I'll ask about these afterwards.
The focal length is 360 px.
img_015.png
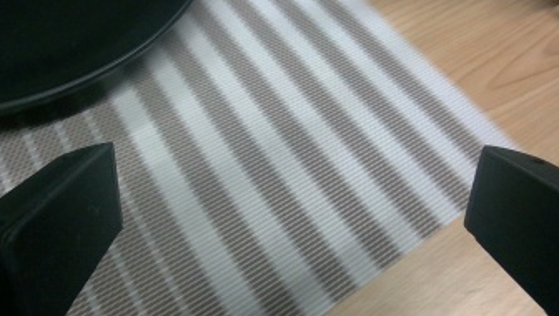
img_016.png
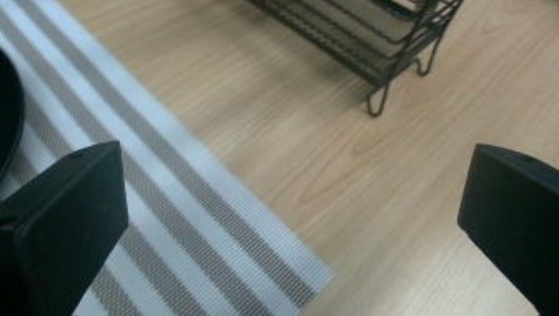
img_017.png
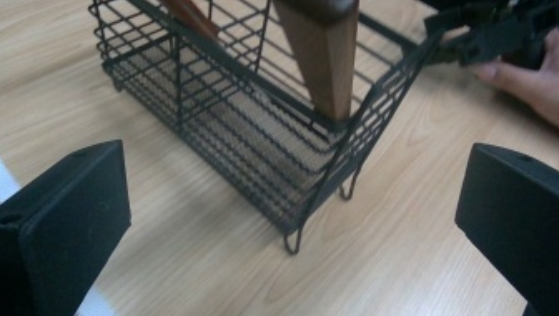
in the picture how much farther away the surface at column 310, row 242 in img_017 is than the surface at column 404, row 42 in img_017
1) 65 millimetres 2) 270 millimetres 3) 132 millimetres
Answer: 1)
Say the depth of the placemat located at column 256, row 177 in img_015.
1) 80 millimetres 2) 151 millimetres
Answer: 2)
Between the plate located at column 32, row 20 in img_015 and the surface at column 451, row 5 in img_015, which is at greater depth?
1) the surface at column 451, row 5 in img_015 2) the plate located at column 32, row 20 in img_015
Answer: 1)
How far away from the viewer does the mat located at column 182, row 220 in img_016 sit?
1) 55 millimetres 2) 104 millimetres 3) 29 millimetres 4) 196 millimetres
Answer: 4)
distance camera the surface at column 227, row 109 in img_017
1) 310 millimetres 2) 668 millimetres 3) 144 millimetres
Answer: 1)
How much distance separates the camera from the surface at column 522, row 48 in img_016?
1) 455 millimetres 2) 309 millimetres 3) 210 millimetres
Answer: 2)
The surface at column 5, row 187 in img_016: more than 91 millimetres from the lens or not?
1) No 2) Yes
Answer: 2)
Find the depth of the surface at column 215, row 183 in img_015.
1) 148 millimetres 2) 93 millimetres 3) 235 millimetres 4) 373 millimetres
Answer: 1)
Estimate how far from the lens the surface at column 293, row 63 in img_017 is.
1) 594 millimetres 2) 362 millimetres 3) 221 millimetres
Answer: 2)
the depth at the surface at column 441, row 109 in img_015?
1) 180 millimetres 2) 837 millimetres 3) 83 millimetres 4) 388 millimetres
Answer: 1)
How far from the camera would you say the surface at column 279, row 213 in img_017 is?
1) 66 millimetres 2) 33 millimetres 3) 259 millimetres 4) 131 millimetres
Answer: 3)
